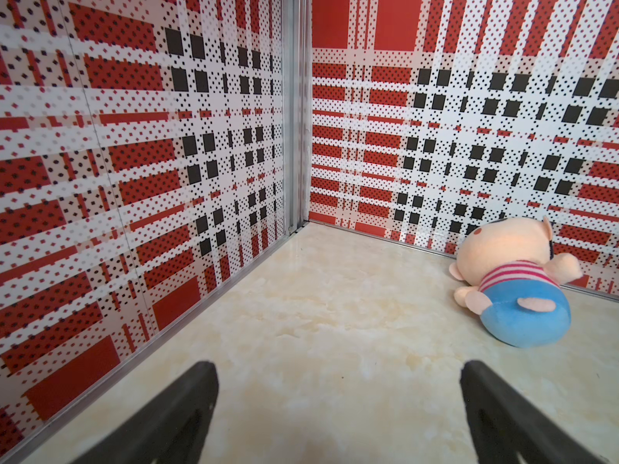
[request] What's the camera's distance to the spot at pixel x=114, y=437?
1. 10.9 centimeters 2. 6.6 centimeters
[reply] 2
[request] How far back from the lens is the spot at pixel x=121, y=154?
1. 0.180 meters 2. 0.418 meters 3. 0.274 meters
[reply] 3
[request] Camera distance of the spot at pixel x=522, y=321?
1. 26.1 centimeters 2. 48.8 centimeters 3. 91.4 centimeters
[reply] 1
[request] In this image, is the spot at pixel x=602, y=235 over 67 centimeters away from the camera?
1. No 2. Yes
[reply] 1
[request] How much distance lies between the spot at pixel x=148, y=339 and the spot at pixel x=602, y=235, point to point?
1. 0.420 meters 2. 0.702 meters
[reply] 2
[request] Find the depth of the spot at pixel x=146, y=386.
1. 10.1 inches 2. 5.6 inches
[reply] 1
